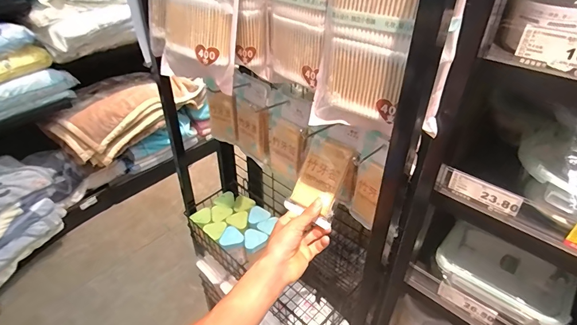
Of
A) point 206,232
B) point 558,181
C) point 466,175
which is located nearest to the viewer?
point 558,181

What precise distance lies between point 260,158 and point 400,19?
16.71 inches

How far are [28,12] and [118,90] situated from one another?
49.7 cm

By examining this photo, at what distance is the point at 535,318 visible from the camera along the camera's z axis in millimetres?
533

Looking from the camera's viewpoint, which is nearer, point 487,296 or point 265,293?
point 265,293

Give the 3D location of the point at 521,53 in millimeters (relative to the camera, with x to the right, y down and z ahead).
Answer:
(255, -119, 377)

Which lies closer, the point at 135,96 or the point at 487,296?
the point at 487,296

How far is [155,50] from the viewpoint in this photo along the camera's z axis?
22.75 inches

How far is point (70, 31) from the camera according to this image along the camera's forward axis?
1.385 m

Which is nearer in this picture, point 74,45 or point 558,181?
point 558,181

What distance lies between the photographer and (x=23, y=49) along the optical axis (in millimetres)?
1357

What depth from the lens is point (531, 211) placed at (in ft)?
1.505

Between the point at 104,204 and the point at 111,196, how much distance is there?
0.167 ft

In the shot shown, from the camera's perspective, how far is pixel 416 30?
269mm

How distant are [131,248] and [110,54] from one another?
37.21 inches

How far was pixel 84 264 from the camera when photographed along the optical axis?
5.318 ft

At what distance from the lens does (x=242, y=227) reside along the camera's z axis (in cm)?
76.7

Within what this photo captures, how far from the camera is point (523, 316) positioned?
0.541 metres

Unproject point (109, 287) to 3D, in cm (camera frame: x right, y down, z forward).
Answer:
(-80.3, 56.3, 155.0)

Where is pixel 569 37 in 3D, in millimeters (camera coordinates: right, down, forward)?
(281, -125, 344)

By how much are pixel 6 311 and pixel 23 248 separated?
25.1 centimetres

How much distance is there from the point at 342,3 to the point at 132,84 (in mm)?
1778

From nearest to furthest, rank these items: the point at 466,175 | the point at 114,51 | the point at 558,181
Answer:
the point at 558,181 < the point at 466,175 < the point at 114,51
